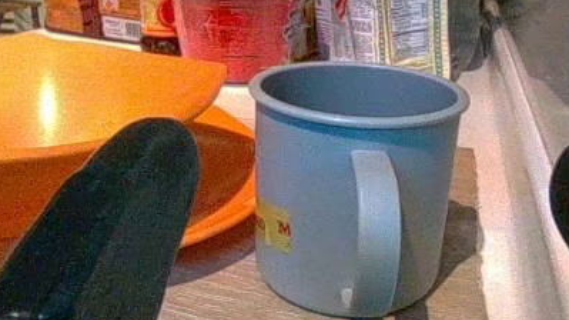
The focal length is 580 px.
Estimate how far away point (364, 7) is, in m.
0.457
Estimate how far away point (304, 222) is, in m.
0.190
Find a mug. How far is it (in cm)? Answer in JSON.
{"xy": [354, 185], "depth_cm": 17.9}
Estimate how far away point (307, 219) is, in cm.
18.9
